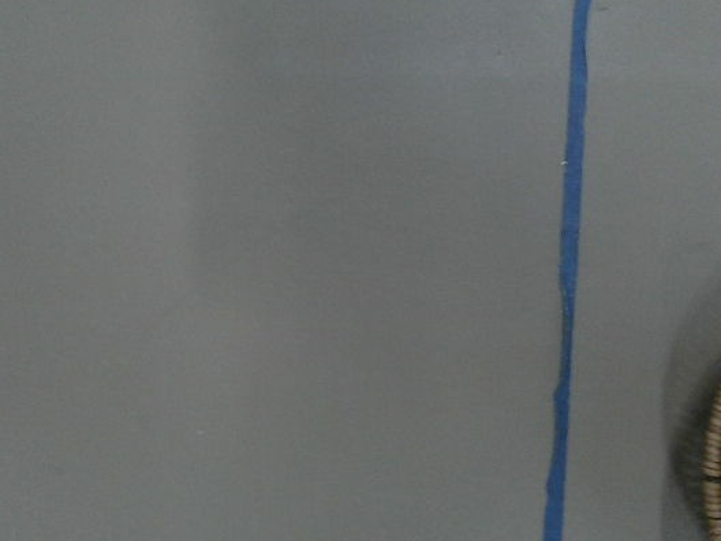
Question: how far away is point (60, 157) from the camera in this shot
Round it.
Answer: Around 16in

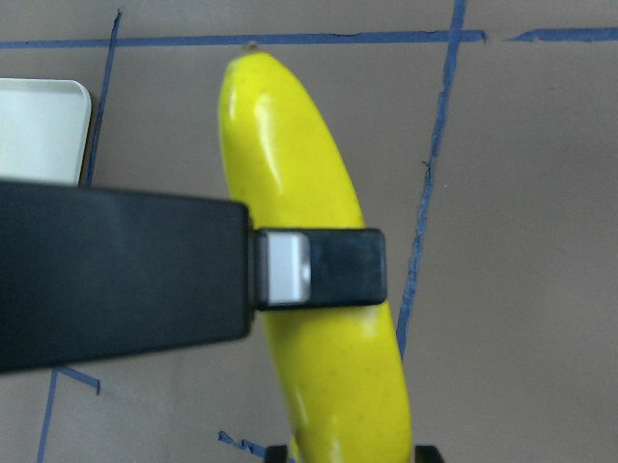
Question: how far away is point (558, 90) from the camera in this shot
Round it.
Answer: Around 13in

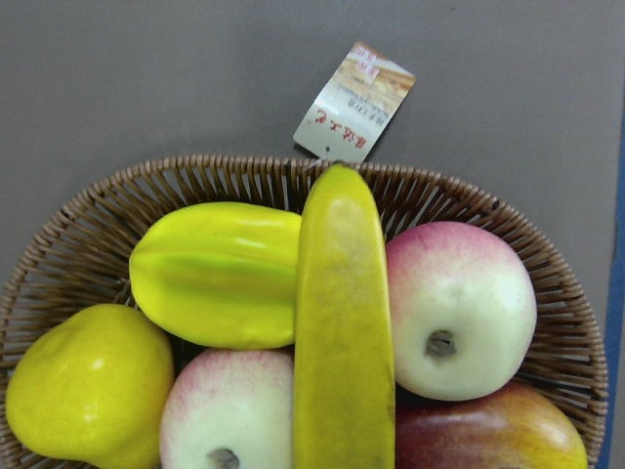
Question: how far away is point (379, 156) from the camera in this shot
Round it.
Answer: Around 11in

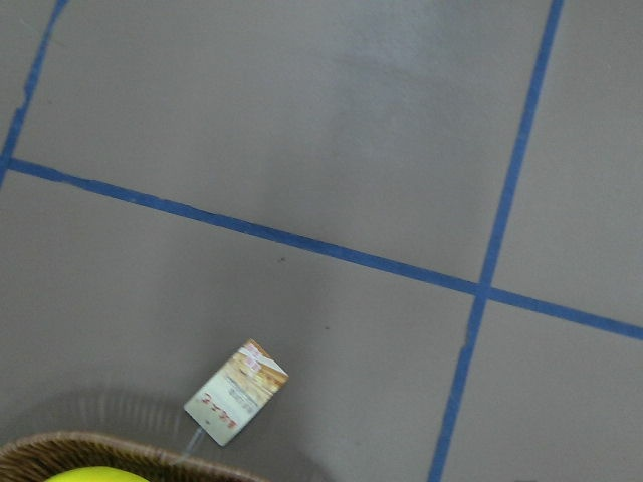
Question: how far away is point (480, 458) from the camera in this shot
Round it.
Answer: Around 14in

